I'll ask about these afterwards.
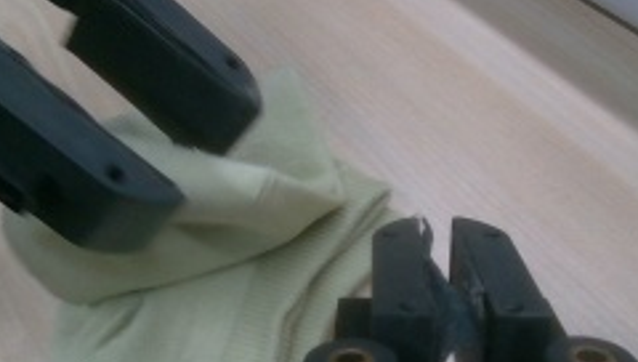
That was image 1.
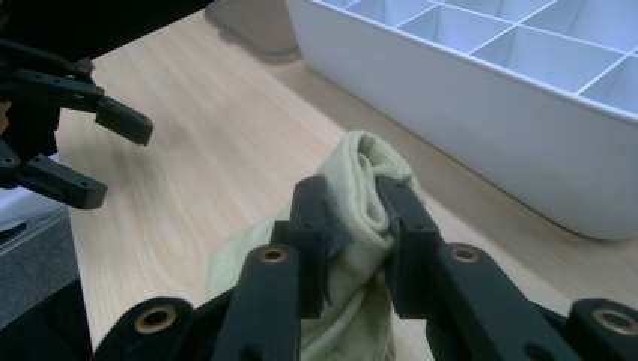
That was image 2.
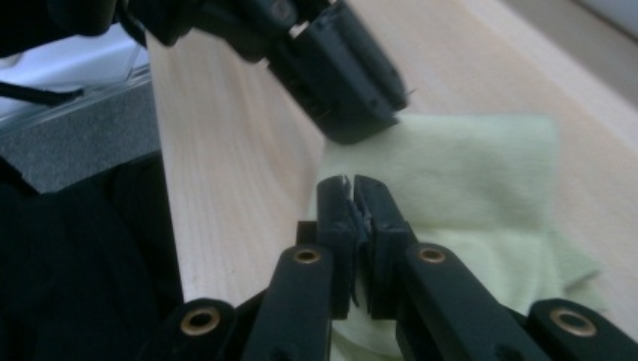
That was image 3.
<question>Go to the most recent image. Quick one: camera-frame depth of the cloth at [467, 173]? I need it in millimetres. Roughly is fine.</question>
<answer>114 mm</answer>
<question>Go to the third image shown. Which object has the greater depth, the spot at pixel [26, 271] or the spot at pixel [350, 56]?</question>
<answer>the spot at pixel [26, 271]</answer>
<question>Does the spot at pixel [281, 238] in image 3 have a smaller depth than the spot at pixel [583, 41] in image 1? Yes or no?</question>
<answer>yes</answer>
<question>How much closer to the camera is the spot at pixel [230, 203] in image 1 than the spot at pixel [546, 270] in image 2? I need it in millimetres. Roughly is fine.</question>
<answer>39 mm</answer>
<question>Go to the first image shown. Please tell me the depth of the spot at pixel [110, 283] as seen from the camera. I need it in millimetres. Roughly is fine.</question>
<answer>159 mm</answer>
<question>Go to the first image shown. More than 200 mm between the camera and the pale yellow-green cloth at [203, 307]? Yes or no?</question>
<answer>no</answer>
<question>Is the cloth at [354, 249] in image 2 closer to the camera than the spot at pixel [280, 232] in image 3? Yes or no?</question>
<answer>yes</answer>
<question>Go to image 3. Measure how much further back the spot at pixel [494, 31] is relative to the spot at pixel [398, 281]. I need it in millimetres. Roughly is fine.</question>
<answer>111 mm</answer>
